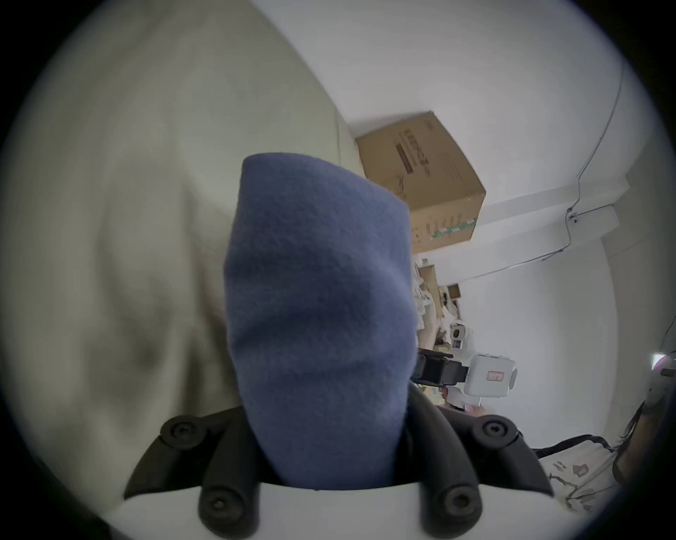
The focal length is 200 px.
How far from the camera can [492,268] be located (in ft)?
8.278

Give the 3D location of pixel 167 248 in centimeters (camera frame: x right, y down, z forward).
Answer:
(-9.8, -1.3, 8.7)

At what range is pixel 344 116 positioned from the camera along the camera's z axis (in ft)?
2.818

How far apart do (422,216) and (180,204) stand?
86.4 cm

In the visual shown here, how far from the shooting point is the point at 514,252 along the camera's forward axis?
2360 millimetres

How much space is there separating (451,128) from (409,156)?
51.4 centimetres

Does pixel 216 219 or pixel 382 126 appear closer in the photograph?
pixel 216 219

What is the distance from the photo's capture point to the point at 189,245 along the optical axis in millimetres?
102

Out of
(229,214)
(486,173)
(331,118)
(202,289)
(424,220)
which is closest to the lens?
(202,289)

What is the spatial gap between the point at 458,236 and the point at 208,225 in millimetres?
1210

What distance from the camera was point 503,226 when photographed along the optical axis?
1988mm

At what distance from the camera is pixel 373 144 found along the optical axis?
947 mm

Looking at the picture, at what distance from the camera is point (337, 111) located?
780 mm

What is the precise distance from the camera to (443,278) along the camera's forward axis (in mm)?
2838

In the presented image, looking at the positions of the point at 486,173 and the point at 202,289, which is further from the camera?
the point at 486,173

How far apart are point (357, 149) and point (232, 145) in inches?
38.37

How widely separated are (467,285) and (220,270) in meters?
3.492

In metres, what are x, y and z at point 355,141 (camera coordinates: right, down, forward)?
(0.094, -0.722, 0.959)

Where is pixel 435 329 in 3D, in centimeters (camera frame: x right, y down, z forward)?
(61.8, 37.4, 114.5)

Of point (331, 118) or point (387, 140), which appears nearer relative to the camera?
point (331, 118)

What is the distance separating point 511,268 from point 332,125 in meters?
3.503

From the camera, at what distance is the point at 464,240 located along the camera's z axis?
109.4 cm

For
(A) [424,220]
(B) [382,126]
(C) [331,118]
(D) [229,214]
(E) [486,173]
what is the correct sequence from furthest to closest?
(E) [486,173] > (B) [382,126] > (A) [424,220] > (C) [331,118] > (D) [229,214]
